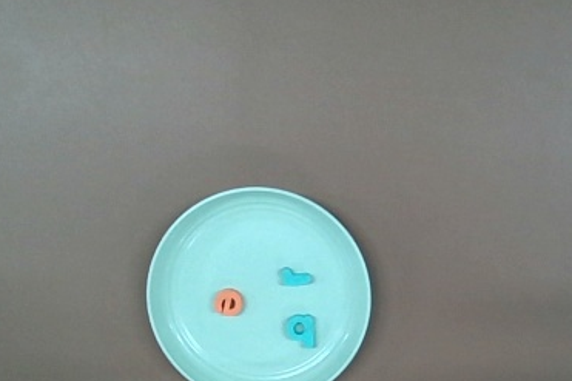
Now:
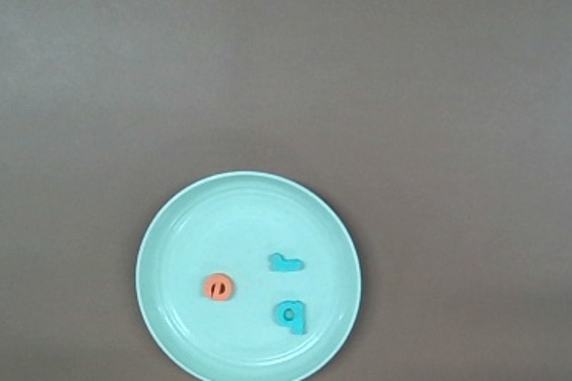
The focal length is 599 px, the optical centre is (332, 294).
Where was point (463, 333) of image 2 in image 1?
[473, 343]
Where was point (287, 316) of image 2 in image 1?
[297, 330]
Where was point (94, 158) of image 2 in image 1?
[104, 176]
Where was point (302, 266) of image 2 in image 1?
[312, 279]
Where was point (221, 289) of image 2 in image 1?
[231, 304]
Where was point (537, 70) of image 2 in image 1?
[541, 81]
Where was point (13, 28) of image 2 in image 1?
[21, 50]
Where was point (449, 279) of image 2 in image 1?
[458, 290]
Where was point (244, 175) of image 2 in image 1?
[253, 190]
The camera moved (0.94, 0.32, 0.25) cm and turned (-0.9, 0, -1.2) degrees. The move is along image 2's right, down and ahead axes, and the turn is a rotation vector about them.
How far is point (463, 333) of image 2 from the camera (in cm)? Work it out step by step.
Match in image 1: (473, 343)
Lens distortion: small
Without the rotation = (473, 343) rotated by (0.9, 0, 1.2) degrees = (472, 336)
Disparity in x = 472 − 463 = 9 px, too small to triangulate
Estimated depth ≈ 56.1 cm
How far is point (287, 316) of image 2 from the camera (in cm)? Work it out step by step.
Match in image 1: (297, 330)
Lens distortion: small
Without the rotation = (297, 330) rotated by (0.9, 0, 1.2) degrees = (296, 320)
Disparity in x = 296 − 287 = 9 px, too small to triangulate
Estimated depth ≈ 55.2 cm
